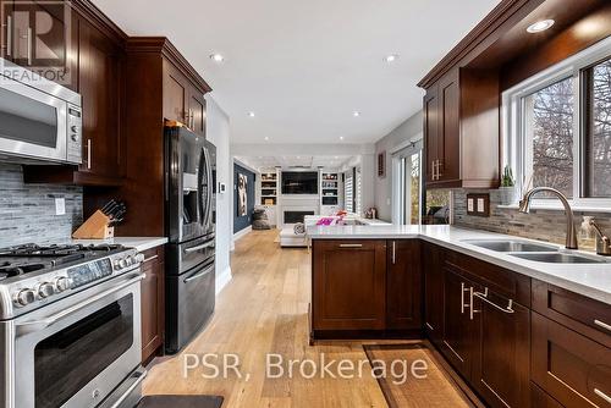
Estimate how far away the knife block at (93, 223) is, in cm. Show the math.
Edges: (72, 233), (114, 233)
Actual span ≈ 28.7 cm
Span in the image = 114 - 72 = 42 px
Focal length ≈ 340 px
Distance from the camera = focal length · actual span / span in the image = 340 · 28.7 / 42 = 232.3 cm
